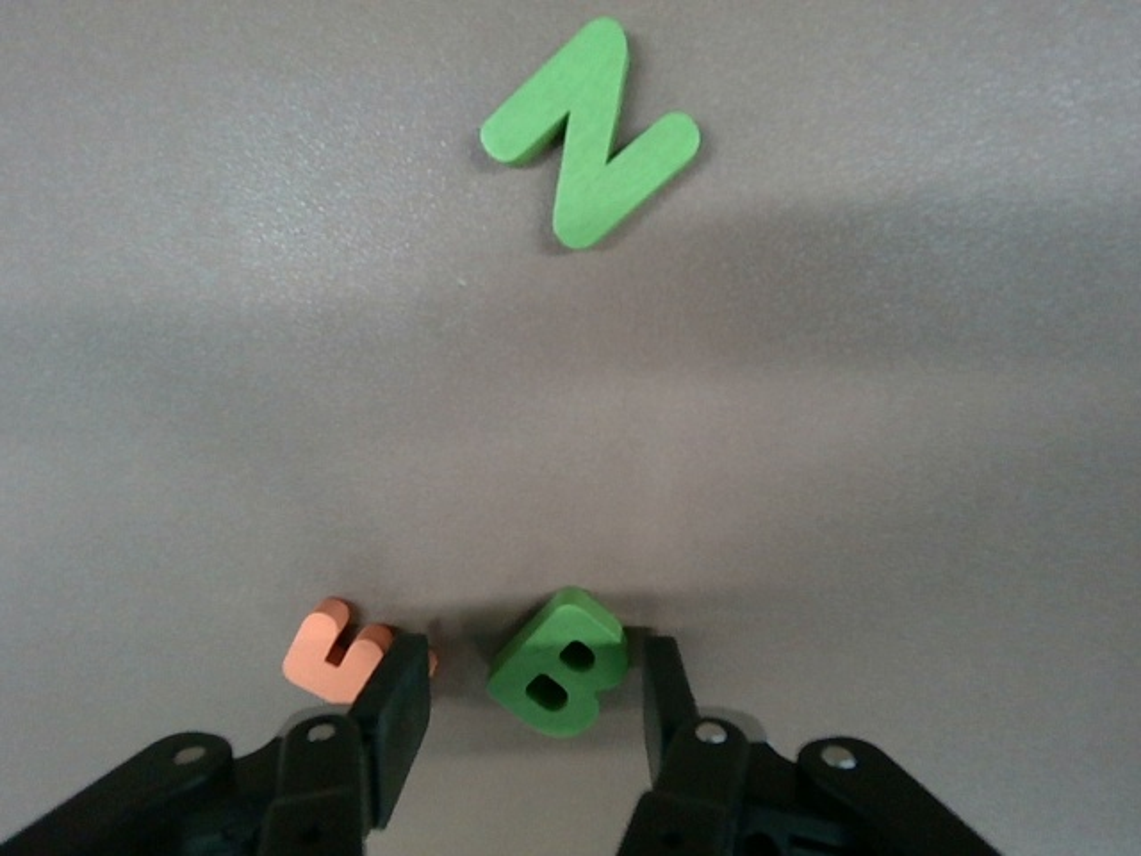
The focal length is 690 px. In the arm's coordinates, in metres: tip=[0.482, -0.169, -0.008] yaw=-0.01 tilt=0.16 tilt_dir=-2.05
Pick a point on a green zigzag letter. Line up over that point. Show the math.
Green zigzag letter: at (573, 93)
Going straight down, the gripper lands at: (532, 696)
Offset right in the image ≈ 0.013 m
Offset up in the image ≈ 0.130 m
Image right, in the arm's axes = (cos(yaw), sin(yaw)) = (cos(-0.01), sin(-0.01)) = (1.000, -0.010)
Image up, in the arm's axes = (-sin(yaw), cos(yaw)) = (0.010, 1.000)
Move = offset right · image right + offset up · image up = 0.013 · (1.000, -0.010) + 0.130 · (0.010, 1.000) = (0.014, 0.130) m
Target = tip + move = (0.482, -0.169) + (0.014, 0.130) = (0.496, -0.039) m
Distance to move = √(0.014² + 0.130²) = 0.131 m
Lined up before moving (within 0.02 m)? 0.131 ≥ 0.02, so no
